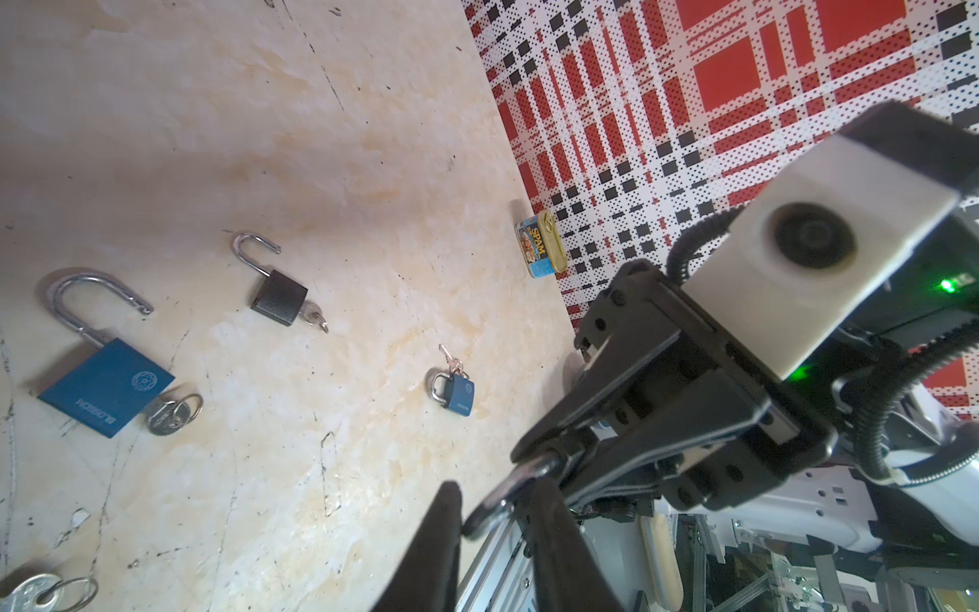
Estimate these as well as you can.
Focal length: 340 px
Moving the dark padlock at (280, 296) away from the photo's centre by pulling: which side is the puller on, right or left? Left.
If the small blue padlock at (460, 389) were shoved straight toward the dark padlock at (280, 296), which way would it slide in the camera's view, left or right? Left.
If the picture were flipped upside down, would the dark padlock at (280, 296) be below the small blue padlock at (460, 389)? Yes.
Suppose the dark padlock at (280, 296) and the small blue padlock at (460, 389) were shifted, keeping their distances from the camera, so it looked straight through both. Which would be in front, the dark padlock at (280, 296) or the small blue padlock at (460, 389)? The dark padlock.
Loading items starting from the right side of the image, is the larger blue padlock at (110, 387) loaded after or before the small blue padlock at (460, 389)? After.
